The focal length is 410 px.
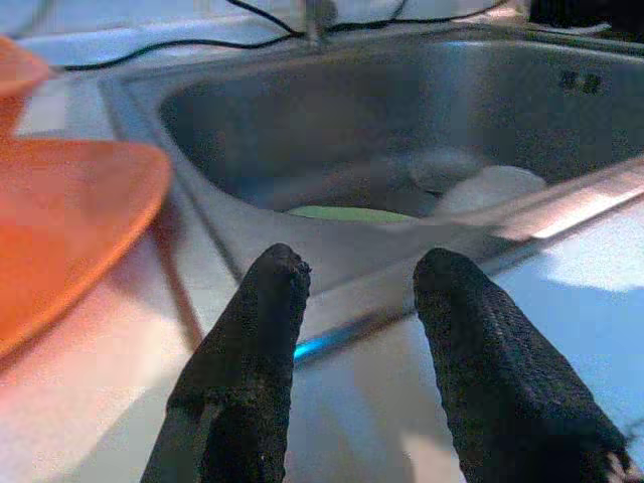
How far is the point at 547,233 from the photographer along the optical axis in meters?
0.17

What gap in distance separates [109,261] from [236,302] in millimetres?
92

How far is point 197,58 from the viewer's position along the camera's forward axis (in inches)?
18.76

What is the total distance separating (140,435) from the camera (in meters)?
0.11

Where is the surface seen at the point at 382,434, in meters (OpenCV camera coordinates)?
(0.015, 0.051, 0.108)

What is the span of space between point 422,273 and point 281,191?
17.17 inches

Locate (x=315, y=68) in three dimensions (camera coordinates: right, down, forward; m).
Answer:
(-0.012, -0.210, 0.492)

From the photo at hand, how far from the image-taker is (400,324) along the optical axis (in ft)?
0.44

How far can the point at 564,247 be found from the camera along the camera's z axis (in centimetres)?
16.4

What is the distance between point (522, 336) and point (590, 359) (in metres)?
0.08

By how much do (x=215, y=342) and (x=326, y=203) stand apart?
472 mm

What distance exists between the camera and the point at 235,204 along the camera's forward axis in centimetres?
20.1

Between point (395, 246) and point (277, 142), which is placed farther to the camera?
point (277, 142)

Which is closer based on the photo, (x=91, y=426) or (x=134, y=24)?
(x=91, y=426)

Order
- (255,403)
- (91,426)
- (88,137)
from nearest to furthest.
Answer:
(255,403)
(91,426)
(88,137)

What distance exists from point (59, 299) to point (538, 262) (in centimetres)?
17.5

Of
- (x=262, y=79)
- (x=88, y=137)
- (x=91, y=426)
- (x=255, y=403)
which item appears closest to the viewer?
(x=255, y=403)

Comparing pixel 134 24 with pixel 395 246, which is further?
pixel 134 24

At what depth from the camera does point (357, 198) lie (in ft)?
1.82

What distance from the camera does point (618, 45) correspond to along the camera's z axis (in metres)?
0.46

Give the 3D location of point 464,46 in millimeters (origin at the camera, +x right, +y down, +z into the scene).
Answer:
(188, -263, 547)

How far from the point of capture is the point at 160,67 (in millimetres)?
441

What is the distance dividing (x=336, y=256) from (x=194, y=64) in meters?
0.38
